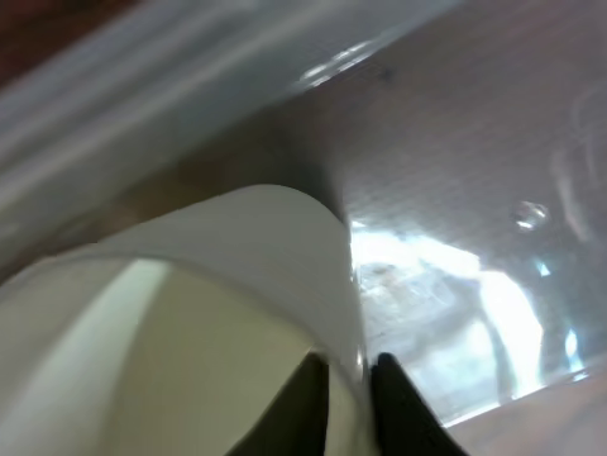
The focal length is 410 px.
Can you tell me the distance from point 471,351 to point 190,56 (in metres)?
0.155

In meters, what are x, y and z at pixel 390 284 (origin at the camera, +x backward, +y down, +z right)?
(-0.158, 0.022, 0.034)

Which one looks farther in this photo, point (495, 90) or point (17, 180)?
point (17, 180)

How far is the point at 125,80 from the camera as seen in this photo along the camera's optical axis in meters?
0.136

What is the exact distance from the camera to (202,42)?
131mm

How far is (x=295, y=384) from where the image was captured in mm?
77

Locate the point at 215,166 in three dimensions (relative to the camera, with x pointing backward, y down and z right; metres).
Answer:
(-0.145, -0.021, -0.030)

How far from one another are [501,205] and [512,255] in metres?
0.021

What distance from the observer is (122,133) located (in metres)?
0.143

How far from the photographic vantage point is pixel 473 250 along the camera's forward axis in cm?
15.1

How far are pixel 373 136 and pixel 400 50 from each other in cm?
2.8

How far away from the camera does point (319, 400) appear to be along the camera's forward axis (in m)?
0.073

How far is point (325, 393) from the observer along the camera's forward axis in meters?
0.076

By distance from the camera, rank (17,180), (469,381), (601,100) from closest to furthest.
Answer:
(601,100) → (17,180) → (469,381)

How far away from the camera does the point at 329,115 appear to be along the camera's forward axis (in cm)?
13.7

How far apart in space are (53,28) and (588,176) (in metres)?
0.183

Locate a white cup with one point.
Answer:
(190, 291)

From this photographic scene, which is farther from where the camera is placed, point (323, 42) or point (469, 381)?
point (469, 381)
